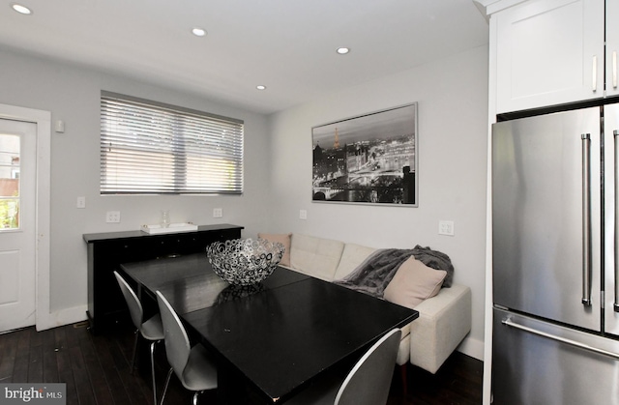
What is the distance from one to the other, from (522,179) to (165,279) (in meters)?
2.20

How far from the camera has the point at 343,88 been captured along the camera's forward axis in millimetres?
3355

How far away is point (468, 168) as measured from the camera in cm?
244

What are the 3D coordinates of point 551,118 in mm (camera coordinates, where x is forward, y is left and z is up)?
(1444, -1215, 422)

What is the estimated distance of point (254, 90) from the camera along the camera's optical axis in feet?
11.2

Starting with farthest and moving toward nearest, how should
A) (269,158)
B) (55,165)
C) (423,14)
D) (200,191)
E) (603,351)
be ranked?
1. (269,158)
2. (200,191)
3. (55,165)
4. (423,14)
5. (603,351)

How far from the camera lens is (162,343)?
102 inches

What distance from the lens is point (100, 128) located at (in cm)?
305

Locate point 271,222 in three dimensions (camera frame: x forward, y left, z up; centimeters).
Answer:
(446, 59, -31)

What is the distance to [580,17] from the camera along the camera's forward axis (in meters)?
1.44

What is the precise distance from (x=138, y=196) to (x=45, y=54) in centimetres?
152

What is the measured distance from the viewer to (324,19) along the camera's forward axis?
203 centimetres

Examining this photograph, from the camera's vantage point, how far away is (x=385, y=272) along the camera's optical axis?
2604 mm

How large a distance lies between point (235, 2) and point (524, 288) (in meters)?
2.42

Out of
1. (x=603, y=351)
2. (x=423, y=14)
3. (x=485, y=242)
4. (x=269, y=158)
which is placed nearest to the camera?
(x=603, y=351)

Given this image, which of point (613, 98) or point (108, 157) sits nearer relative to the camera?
point (613, 98)

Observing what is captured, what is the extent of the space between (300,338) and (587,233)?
1.42 m

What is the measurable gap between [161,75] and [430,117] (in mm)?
2775

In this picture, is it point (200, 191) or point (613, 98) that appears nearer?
point (613, 98)

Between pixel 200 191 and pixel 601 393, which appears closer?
pixel 601 393

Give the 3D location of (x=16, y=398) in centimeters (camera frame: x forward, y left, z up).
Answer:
(185, 188, -126)

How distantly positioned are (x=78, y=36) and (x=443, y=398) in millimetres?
3794

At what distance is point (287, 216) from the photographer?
4180 millimetres
